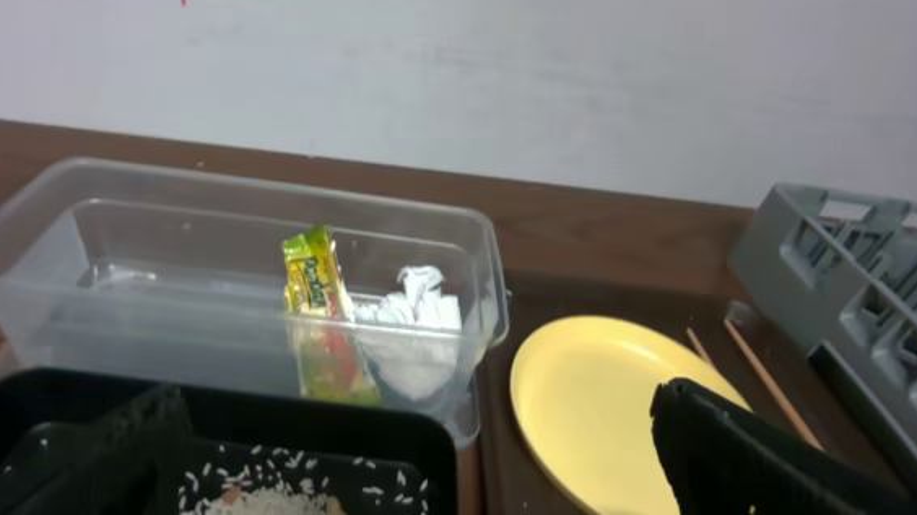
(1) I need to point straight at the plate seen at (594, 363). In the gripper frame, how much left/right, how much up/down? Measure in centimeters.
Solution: Right by 14.3cm, down by 21.8cm
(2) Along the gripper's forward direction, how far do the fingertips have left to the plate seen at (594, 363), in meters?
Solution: 0.264m
